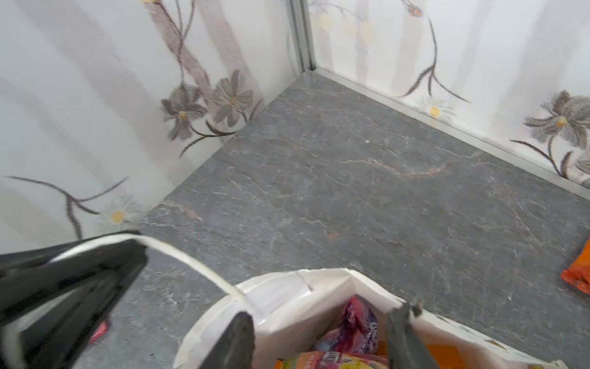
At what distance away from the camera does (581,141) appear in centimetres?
43.7

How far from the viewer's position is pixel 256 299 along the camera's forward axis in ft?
0.731

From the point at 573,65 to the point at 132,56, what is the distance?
61.6cm

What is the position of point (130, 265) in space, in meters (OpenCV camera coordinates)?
(-0.075, 0.034, 0.155)

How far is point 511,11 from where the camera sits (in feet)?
1.268

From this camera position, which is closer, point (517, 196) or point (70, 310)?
point (70, 310)

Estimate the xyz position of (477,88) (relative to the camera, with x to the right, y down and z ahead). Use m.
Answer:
(0.306, -0.151, 0.494)

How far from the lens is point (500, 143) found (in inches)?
20.82

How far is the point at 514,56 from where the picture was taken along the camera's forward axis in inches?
16.61

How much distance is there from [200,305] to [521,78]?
0.560 m

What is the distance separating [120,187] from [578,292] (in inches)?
27.06

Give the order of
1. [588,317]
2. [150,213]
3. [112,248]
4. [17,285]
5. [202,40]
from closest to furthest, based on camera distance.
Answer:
[17,285]
[112,248]
[588,317]
[202,40]
[150,213]

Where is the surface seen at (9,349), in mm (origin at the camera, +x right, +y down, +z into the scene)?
(-113, 61, 142)

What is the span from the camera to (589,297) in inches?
15.14

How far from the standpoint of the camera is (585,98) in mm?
397

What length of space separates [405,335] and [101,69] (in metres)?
0.505

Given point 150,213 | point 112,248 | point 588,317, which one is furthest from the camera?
point 150,213

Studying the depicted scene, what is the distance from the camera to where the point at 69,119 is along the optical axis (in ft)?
1.481

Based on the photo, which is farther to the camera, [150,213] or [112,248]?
[150,213]

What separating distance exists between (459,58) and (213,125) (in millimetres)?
469

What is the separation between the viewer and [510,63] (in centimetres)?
43.4
